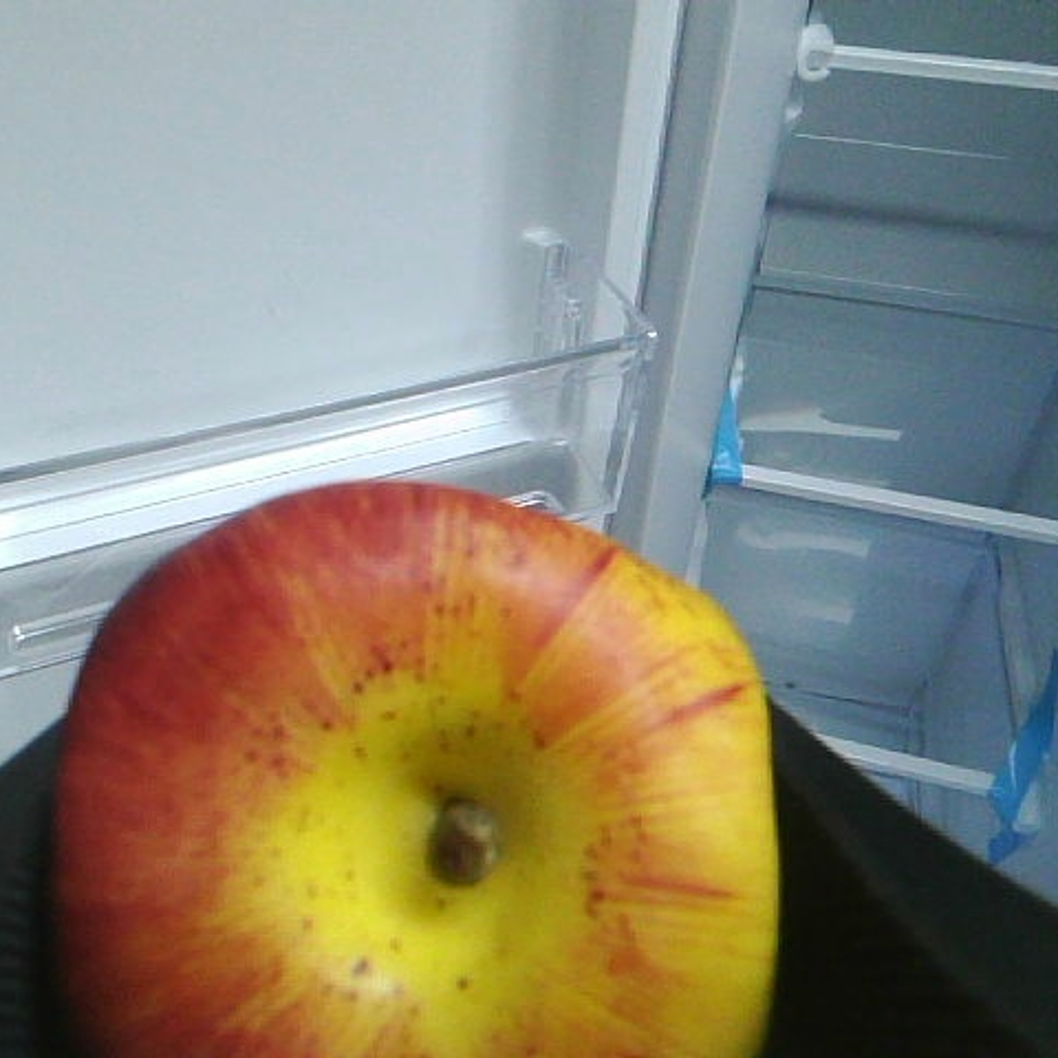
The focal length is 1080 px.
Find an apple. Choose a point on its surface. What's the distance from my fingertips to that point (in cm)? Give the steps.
Where the fingertips would meet: at (440, 765), depth ≈ 12.0 cm
Apple: at (417, 759), depth ≈ 8.8 cm
Ahead = object depth - fingertip depth = 8.8 - 12.0 = -3.2 cm
Right of the fingertips ≈ -0.2 cm
Down from the fingertips ≈ -0.9 cm
Straight-line distance = √(ahead² + right² + down²) = √((-3.2)² + (-0.2)² + (-0.9)²) = 3.3 cm
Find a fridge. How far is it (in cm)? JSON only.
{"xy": [902, 331], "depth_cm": 101.5}
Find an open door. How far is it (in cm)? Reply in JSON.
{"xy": [177, 221], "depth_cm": 39.1}
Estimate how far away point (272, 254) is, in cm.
41.4
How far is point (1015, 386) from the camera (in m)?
1.013
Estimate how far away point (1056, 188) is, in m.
0.937
